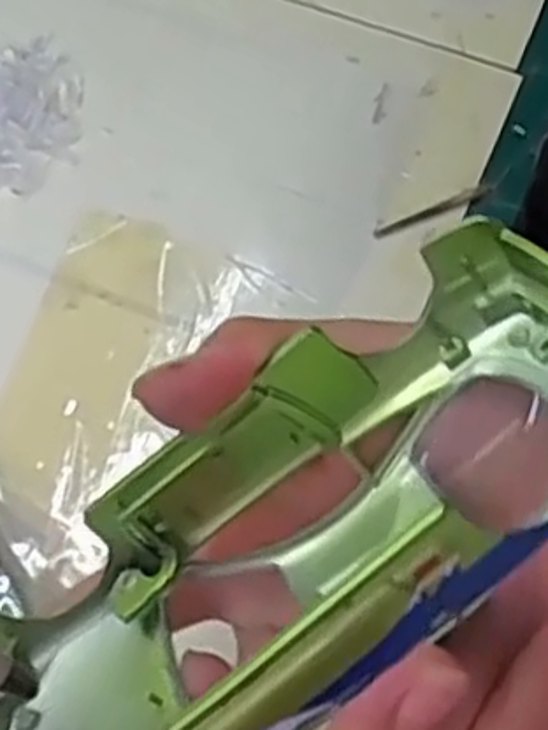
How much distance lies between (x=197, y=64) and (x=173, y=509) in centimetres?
20.9

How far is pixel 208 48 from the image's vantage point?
38.0 cm

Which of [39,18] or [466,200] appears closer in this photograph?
[466,200]

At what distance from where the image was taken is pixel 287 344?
19.9 centimetres

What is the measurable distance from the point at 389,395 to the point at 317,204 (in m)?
0.145

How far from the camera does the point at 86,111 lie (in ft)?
1.186

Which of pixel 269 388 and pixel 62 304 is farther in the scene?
pixel 62 304

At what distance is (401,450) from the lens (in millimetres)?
212

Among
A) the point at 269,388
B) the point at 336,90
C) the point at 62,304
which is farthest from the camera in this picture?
the point at 336,90

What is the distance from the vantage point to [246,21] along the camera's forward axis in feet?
1.262

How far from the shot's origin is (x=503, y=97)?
14.36 inches

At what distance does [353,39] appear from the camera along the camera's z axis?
1.235 feet

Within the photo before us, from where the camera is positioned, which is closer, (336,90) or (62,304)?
(62,304)

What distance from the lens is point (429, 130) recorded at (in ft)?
1.173

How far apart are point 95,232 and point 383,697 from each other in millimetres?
202

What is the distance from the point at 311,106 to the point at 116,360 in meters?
0.111

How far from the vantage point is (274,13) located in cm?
38.5

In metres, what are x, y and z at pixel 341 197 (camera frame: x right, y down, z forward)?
(0.021, -0.053, 0.345)

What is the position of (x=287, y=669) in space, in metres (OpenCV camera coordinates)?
(0.002, 0.043, 0.165)

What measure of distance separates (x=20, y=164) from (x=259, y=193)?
0.076 meters

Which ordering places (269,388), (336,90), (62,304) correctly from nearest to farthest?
(269,388) → (62,304) → (336,90)

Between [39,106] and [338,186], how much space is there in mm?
102

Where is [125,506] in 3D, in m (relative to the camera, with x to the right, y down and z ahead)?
(-0.026, 0.024, 0.205)
